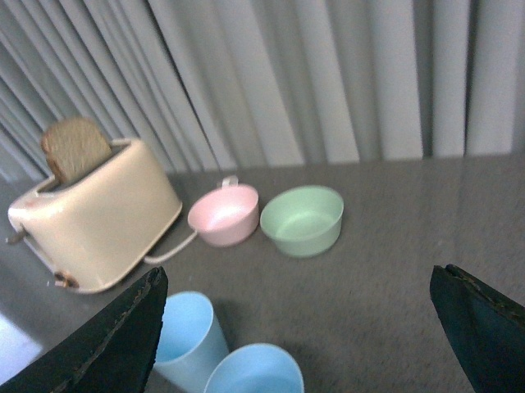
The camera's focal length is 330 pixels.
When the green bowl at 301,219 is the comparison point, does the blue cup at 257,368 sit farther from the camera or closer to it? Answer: Closer.
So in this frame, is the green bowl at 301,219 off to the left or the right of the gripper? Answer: Right.
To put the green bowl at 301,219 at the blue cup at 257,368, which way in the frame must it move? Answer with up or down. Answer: Down.
